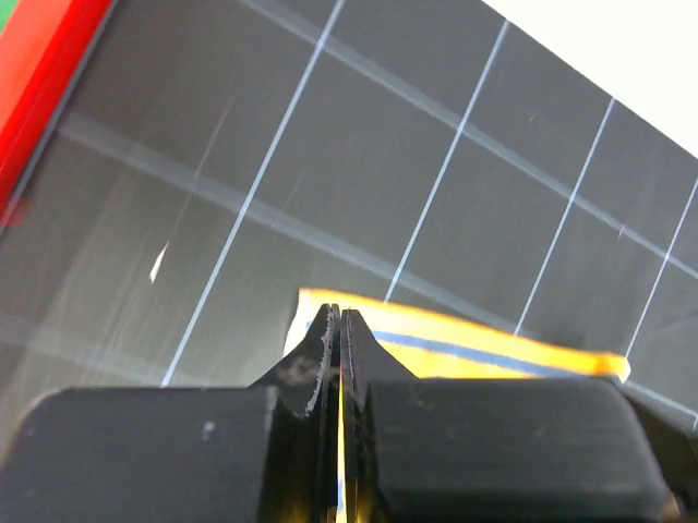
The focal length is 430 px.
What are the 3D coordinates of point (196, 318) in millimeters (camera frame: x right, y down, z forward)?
(-87, 31, 243)

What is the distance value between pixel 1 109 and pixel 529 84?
295 millimetres

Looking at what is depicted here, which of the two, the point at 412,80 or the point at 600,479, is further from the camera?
the point at 412,80

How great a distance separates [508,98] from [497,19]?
5.2cm

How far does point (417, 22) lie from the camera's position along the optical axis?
26.8 cm

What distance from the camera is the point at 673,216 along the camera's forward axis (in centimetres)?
34.3

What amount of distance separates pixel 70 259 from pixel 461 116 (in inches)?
9.75

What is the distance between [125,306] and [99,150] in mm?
84

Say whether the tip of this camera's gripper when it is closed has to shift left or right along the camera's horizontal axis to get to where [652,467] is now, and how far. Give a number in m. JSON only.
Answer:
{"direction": "right", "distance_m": 0.025}

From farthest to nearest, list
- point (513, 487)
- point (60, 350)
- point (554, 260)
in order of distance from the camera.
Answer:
point (554, 260) → point (60, 350) → point (513, 487)

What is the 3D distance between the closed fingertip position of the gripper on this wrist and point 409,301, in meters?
0.139

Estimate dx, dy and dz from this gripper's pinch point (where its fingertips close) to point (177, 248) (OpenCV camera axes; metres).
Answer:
(-0.093, -0.026, 0.088)

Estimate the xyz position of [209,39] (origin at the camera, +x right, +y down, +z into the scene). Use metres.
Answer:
(-0.077, -0.124, 0.234)

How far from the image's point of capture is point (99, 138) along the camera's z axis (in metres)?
0.222

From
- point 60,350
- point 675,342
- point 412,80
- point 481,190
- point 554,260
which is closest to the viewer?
point 60,350

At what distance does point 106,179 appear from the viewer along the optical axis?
0.224 meters

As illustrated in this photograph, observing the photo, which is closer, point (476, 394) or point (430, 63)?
point (476, 394)

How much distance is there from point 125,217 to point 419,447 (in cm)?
23.7

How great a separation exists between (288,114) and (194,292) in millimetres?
116

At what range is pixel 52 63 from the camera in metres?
0.160

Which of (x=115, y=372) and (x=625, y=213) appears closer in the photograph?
(x=115, y=372)

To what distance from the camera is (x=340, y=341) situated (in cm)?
10.9

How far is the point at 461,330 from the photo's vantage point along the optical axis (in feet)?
0.965

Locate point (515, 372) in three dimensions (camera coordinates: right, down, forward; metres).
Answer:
(0.120, 0.078, 0.309)

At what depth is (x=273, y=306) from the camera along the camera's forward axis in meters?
0.256

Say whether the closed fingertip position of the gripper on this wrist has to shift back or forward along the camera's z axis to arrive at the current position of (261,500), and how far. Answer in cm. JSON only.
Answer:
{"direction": "back", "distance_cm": 11.7}

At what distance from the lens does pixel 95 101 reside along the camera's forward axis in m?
0.220
